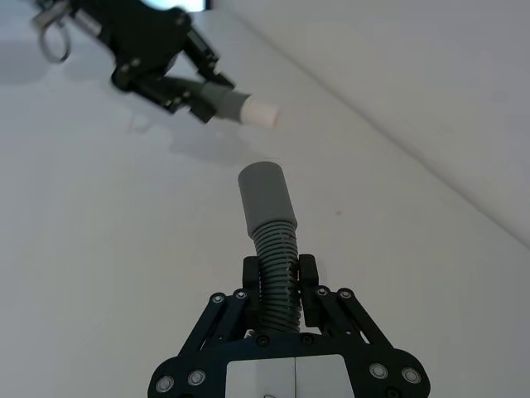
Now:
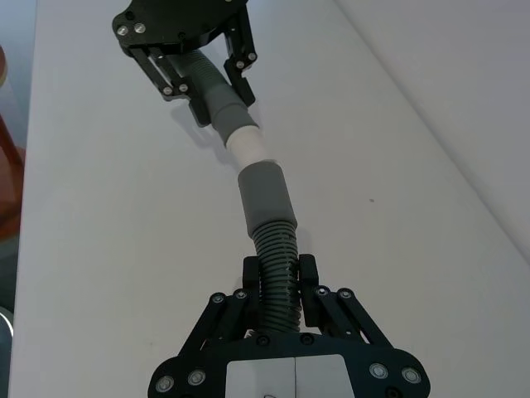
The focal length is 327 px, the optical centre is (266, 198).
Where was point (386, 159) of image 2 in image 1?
[326, 176]
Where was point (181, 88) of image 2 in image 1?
moved
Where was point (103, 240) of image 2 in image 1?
[62, 356]
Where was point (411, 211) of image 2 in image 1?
[365, 218]
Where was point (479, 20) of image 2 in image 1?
[362, 31]
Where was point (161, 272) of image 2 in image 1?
[134, 368]
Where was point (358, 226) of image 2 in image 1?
[319, 250]
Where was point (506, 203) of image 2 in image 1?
[450, 180]
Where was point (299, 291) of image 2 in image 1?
on the gripper
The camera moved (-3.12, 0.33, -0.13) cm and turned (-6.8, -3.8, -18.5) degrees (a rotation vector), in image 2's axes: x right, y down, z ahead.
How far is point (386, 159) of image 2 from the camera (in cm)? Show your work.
Match in image 1: (326, 176)
Lens distortion: small
With the camera's turn undone = (326, 176) rotated by (6.8, 3.8, 18.5) degrees = (360, 161)
Shift in x = 360 - 386 = -26 px
Pixels from centre = 360 - 266 = 94 px
Depth = (focal length · move right - pixels from centre · move ahead) / shift = (327 · (-3.12) - 94 · (-0.13)) / (-26) = (-1020.24 - (-12.22)) / (-26) = -1008.02 / (-26) = 38.8 cm
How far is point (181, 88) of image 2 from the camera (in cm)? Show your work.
Match in image 1: it moved, so can't triangulate
Depth by eye ≈ 20.7 cm
